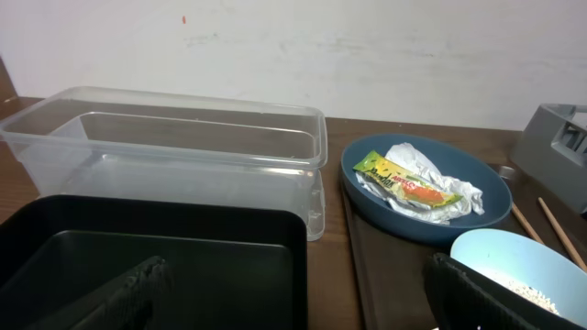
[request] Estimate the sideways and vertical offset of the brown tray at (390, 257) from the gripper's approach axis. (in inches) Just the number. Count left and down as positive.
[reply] (-3.9, 6.0)
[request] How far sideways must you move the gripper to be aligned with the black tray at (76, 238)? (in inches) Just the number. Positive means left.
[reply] 8.9
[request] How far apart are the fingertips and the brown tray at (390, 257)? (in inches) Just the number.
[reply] 9.8
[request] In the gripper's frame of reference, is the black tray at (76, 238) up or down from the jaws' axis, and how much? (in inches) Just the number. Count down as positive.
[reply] 5.1
